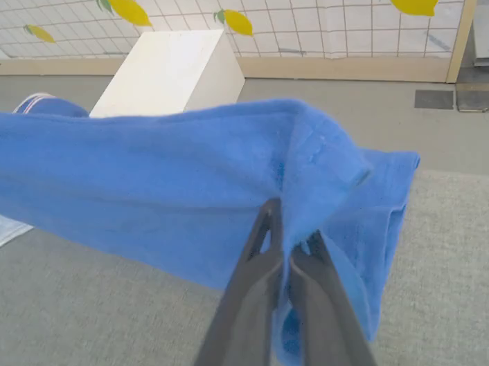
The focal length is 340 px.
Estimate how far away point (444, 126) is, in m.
0.66
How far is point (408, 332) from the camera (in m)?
0.18
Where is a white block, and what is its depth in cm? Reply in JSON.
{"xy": [177, 76], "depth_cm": 69.8}
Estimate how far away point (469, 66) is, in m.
0.69
